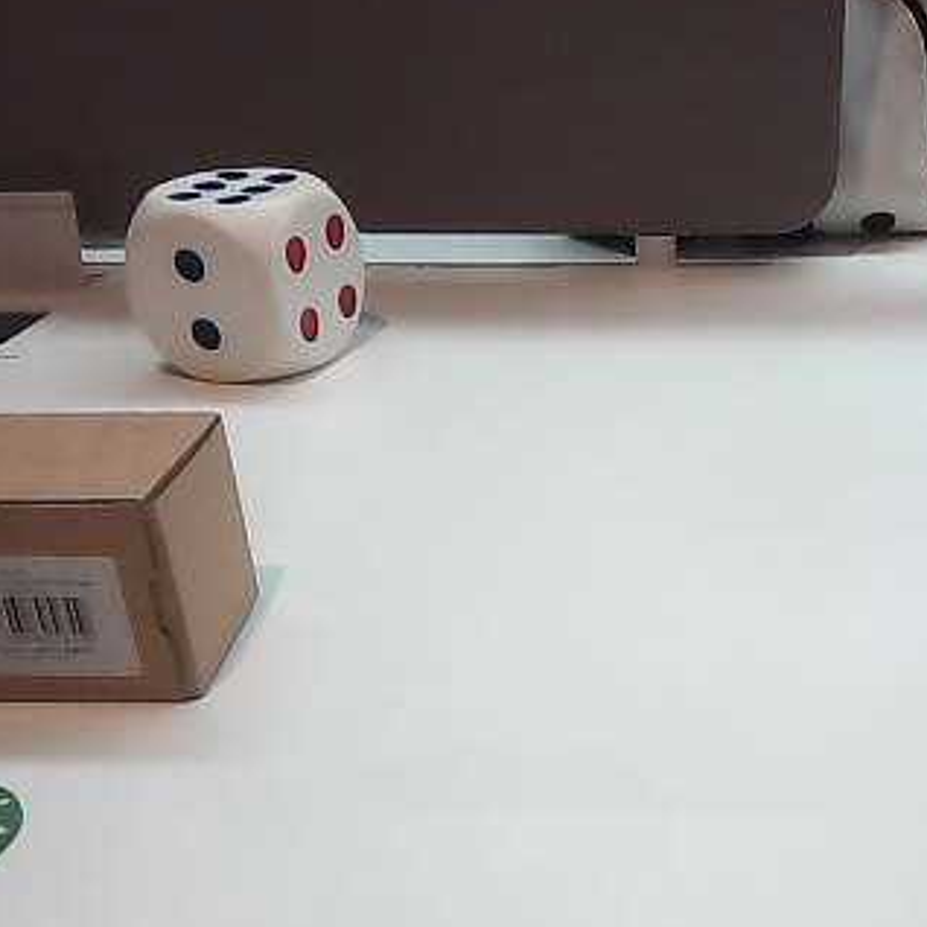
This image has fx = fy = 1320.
If you measured straight from the large white die seen at 246,275 to the box seen at 18,555 with a ruler, what would you get in mm? 248
The large white die is how far from the camera in mm? 589
Does the large white die measure wider than 300 millimeters across? nope
